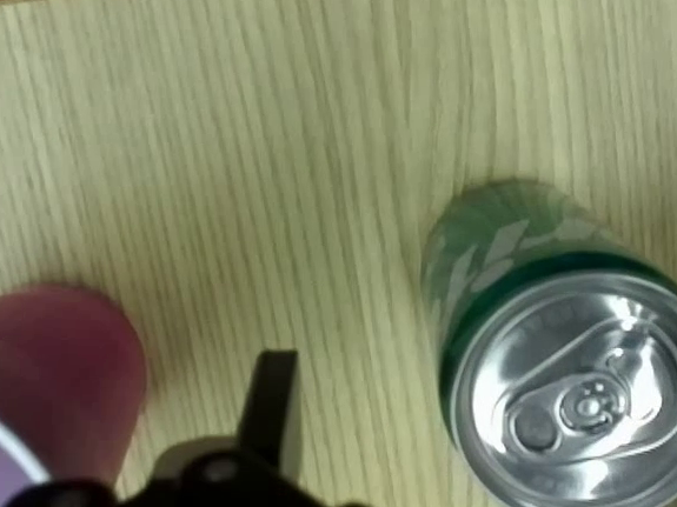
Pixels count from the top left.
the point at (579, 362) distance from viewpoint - 0.16 m
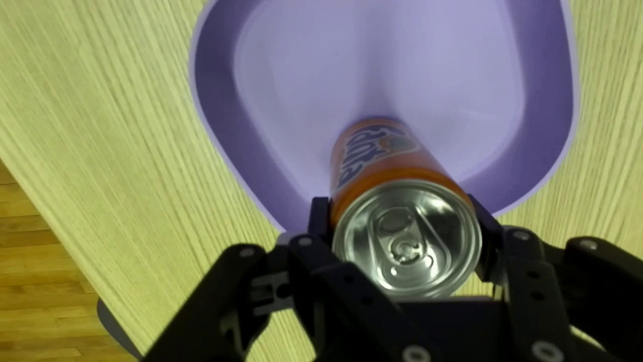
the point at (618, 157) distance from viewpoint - 0.23 m
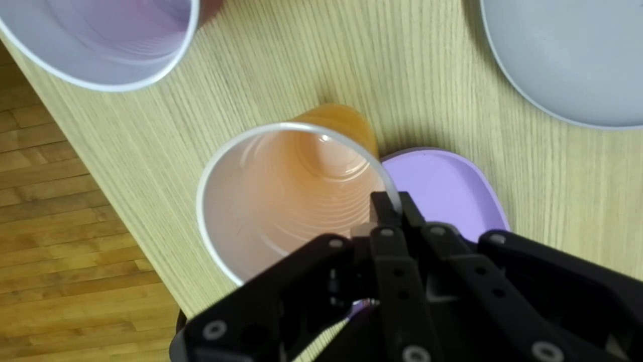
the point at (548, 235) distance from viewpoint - 0.36 m
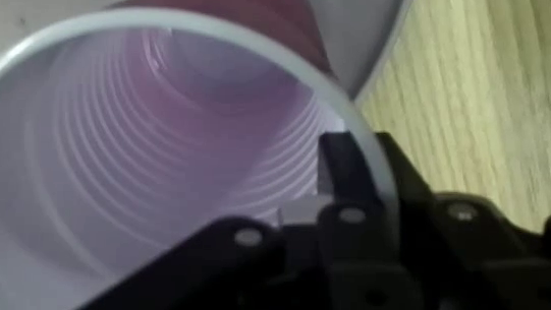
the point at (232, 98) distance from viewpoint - 0.26 m
